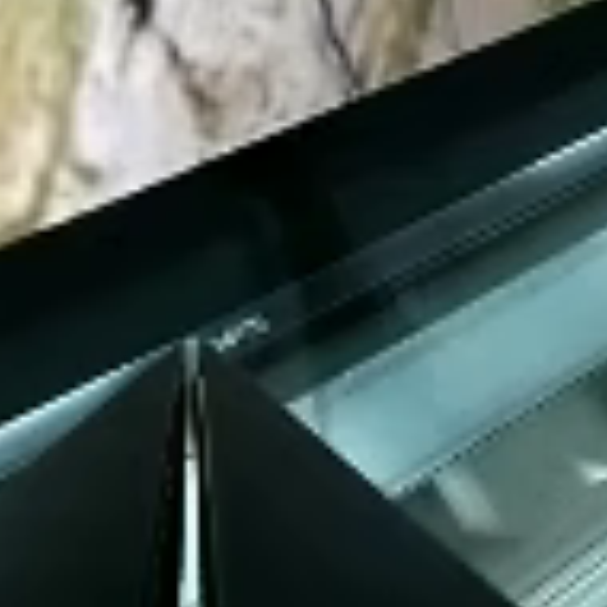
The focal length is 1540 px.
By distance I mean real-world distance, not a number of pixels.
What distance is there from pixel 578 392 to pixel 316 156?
0.130 m

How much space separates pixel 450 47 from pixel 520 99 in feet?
0.116

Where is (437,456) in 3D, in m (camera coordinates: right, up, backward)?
(0.041, -0.047, -0.480)

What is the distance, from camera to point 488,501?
1.606ft

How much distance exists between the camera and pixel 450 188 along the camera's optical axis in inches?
18.81

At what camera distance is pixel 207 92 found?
1.367 ft

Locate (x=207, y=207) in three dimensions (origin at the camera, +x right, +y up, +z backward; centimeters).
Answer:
(-2.6, 2.6, -42.2)

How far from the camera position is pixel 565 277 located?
1.661 ft

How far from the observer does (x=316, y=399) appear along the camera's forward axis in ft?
1.482

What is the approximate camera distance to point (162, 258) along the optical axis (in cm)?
41.5

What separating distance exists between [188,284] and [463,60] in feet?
0.396

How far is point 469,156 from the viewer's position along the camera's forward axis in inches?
18.94

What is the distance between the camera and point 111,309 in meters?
0.406

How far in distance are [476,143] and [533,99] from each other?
2.9 cm

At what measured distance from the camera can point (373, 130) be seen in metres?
0.457

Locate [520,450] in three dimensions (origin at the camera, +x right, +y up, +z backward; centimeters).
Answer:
(6.8, -4.6, -49.8)

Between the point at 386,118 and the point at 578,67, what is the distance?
85 mm

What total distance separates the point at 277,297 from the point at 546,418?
11.5 centimetres
